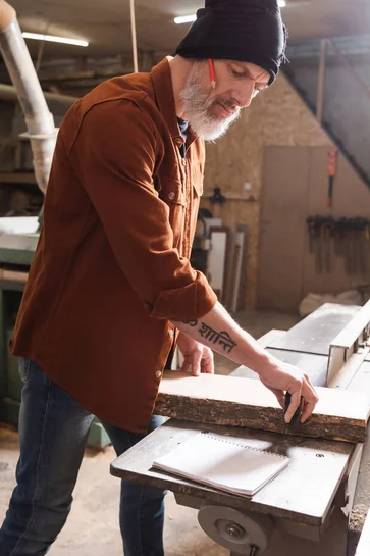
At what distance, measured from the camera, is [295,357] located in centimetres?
196

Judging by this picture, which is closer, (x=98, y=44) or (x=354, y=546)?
(x=354, y=546)

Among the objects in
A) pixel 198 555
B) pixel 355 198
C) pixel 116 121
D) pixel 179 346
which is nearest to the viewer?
pixel 116 121

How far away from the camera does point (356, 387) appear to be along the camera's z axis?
1609 millimetres

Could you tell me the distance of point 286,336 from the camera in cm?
226

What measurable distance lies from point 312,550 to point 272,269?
4942 mm

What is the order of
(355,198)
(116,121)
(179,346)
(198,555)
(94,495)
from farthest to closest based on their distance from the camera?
(355,198)
(94,495)
(198,555)
(179,346)
(116,121)

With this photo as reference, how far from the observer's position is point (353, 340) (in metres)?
1.73

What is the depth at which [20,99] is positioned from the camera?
3088 millimetres

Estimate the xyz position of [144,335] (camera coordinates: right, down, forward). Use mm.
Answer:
(-86, 121, 1236)

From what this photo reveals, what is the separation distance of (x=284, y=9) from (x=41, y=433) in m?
4.73

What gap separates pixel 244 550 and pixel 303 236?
5147 millimetres

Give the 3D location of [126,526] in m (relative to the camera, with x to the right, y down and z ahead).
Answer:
(-0.15, 0.64, 1.50)

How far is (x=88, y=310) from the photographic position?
1.22m

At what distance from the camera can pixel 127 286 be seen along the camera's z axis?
1218 mm

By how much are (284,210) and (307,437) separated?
5.02 metres

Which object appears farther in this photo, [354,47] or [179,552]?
[354,47]

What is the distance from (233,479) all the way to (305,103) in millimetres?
5366

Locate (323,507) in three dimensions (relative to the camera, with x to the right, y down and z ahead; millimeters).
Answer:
(220, 364, 930)

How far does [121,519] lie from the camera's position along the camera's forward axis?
1.52m

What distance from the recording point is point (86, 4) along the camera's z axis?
16.7 ft

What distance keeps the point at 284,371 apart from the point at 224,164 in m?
5.28

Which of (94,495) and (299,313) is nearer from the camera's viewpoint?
(94,495)
